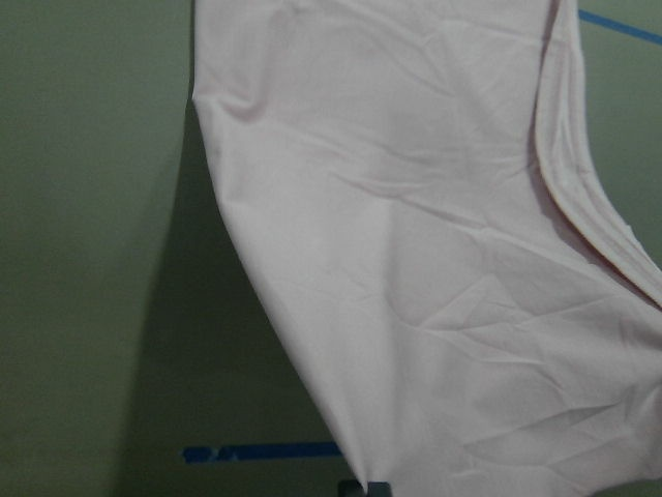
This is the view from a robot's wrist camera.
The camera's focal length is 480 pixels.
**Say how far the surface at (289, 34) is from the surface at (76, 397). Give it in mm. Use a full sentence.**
Measured point to point, the surface at (289, 34) and the surface at (76, 397) are 289 mm apart.

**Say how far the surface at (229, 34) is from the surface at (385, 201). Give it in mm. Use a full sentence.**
Measured point to point, the surface at (229, 34) and the surface at (385, 201) are 164 mm apart.

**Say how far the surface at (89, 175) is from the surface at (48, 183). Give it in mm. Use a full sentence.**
Measured point to point, the surface at (89, 175) and the surface at (48, 183) are 25 mm apart.

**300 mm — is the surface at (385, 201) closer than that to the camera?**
no

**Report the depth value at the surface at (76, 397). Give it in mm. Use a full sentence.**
The depth of the surface at (76, 397) is 299 mm.

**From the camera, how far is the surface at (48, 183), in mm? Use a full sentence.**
From the viewpoint of this photo, the surface at (48, 183) is 305 mm away.

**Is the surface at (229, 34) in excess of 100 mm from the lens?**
yes

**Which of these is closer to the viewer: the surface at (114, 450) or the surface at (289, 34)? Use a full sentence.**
In the comparison between the surface at (114, 450) and the surface at (289, 34), the closer to the camera is the surface at (114, 450).

